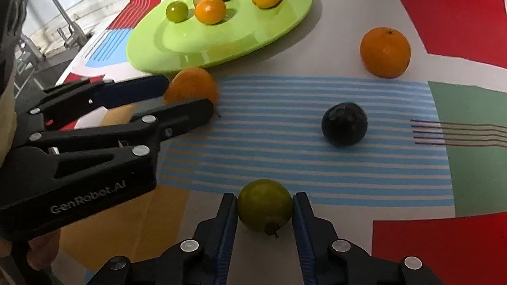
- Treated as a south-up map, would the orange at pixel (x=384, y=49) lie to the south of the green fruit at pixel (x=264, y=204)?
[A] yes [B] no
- [A] yes
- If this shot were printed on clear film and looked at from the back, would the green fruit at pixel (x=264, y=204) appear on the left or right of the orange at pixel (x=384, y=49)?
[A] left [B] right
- [B] right
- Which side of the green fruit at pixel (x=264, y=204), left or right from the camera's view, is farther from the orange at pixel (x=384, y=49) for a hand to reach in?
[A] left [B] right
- [A] left
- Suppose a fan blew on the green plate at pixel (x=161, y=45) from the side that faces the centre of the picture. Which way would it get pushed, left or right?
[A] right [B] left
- [B] left
